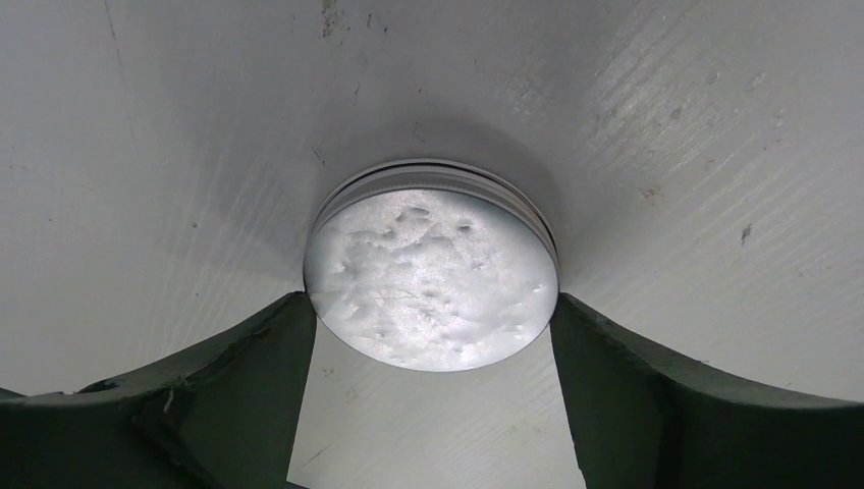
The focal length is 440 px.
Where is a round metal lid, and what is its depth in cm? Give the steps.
Pixel: (430, 264)
Edges: (304, 265), (555, 265)
Size in pixels = 555 - 304 = 251 px
True size ≈ 7.8 cm
Depth = focal length · true size / size in pixels = 440 · 7.8 / 251 = 13.7 cm
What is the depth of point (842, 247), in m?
0.14
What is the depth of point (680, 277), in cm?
14.8
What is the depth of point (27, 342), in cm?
19.9
